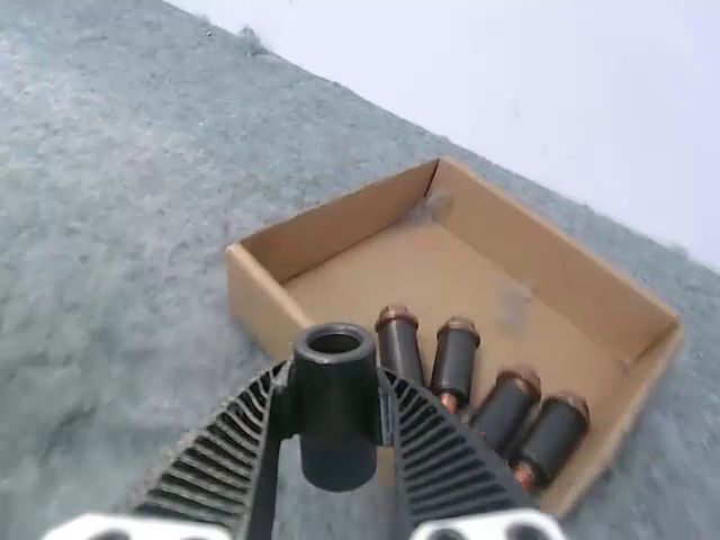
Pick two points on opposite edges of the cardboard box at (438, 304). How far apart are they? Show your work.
Physical size ≈ 16.5 cm
Endpoints: (294, 217), (632, 420)
Size in the image = √((632 − 294)² + (420 − 217)²) = 394 px
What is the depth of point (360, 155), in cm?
36.9
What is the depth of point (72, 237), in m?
0.254
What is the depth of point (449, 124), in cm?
41.1
